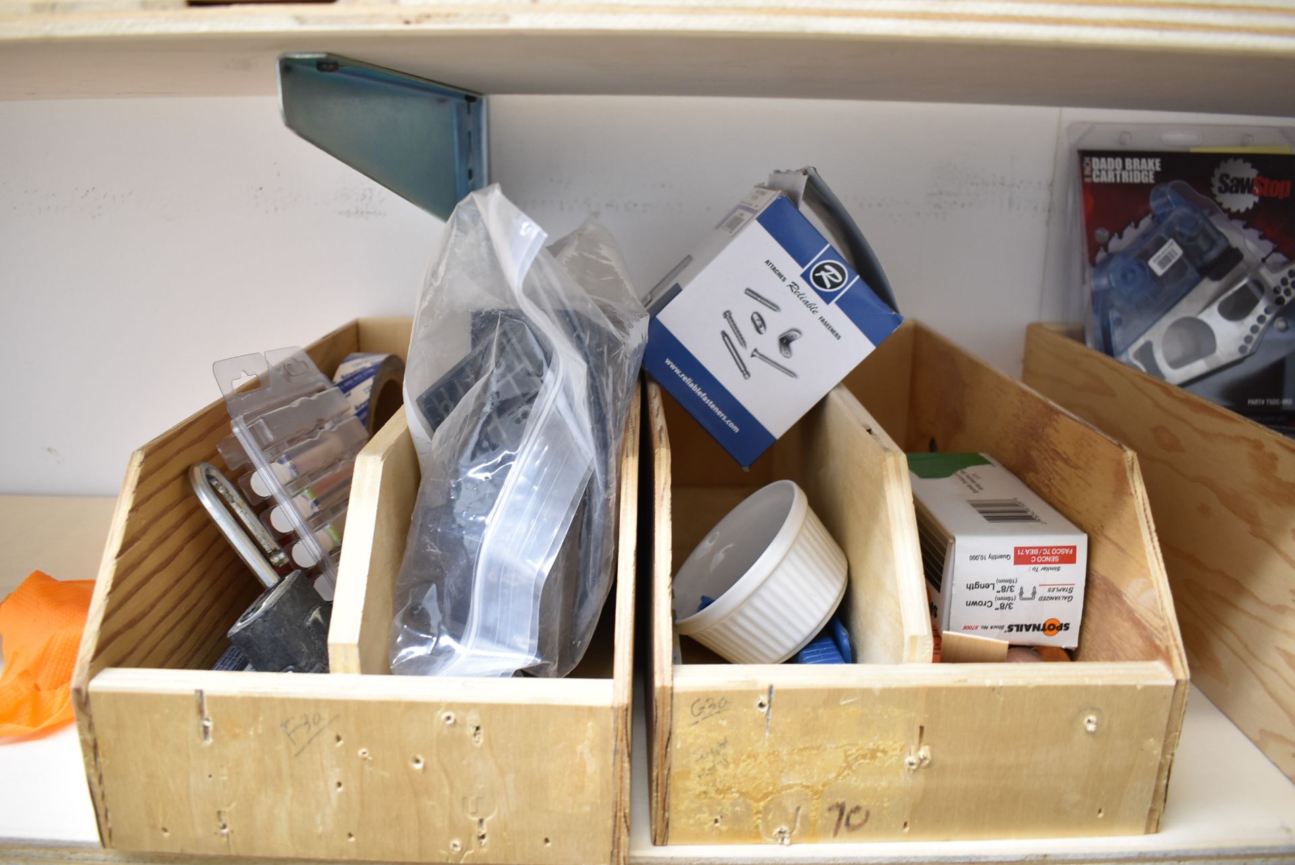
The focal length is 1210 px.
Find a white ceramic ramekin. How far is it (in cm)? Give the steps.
Location: (761, 579)
Edges: (710, 648), (812, 512)
Size in pixels = sqrt((812 - 710)^2 + (648 - 512)^2) = 170 px
Physical size ≈ 9.1 cm
Depth = focal length * physical size / size in pixels = 1210 * 9.1 / 170 = 64.8 cm
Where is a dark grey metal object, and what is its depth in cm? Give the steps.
Location: (390, 126)
Edges: (278, 74), (485, 172)
Size in pixels = sqrt((485 - 278)^2 + (172 - 74)^2) = 229 px
Physical size ≈ 13.6 cm
Depth = focal length * physical size / size in pixels = 1210 * 13.6 / 229 = 71.9 cm
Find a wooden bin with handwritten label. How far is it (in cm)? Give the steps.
Location: (892, 693)
Edges: (651, 627), (1180, 642)
Size in pixels = sqrt((1180 - 651)^2 + (642 - 627)^2) = 529 px
Physical size ≈ 24.6 cm
Depth = focal length * physical size / size in pixels = 1210 * 24.6 / 529 = 56.3 cm
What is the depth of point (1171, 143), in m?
0.897
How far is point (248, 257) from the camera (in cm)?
91.4
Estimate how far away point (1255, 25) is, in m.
0.476
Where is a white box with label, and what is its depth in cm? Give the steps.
Location: (996, 552)
Edges: (918, 454), (1071, 648)
Size in pixels = sqrt((1071 - 918)^2 + (648 - 454)^2) = 247 px
Physical size ≈ 13.6 cm
Depth = focal length * physical size / size in pixels = 1210 * 13.6 / 247 = 66.6 cm
